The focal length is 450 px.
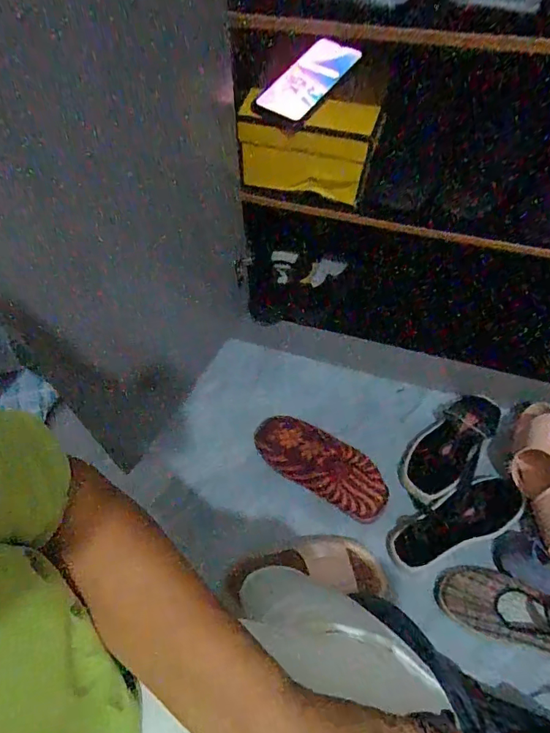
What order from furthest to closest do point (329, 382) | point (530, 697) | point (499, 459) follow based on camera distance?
point (329, 382)
point (499, 459)
point (530, 697)

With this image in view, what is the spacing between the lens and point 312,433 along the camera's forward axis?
2.445 feet

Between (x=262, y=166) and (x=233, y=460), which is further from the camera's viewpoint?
(x=233, y=460)

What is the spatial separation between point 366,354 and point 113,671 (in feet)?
2.360

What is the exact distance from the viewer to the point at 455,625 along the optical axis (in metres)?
0.625

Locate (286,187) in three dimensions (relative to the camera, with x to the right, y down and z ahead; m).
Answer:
(0.014, -0.278, 0.740)

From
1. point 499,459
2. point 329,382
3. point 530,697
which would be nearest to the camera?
point 530,697

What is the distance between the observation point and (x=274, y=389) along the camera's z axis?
2.823ft

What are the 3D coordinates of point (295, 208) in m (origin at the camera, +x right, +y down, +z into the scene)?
(0.028, -0.245, 0.739)

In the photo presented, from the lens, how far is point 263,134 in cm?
66.8

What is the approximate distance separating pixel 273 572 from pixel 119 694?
1.070 feet

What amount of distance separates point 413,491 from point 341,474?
0.142 metres

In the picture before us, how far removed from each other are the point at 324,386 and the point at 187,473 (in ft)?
0.997

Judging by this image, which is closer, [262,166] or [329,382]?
[262,166]

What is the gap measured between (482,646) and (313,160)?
2.374ft

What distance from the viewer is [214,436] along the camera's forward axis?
815 mm

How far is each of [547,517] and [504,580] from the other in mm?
109

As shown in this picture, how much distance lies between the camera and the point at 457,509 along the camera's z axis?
72.8cm

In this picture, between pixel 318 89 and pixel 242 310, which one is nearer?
pixel 318 89

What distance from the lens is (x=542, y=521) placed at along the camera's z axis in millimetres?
662

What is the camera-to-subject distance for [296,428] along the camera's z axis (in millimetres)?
757

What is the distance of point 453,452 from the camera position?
0.785 metres

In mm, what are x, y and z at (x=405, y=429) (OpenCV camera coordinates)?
(227, 115, 823)
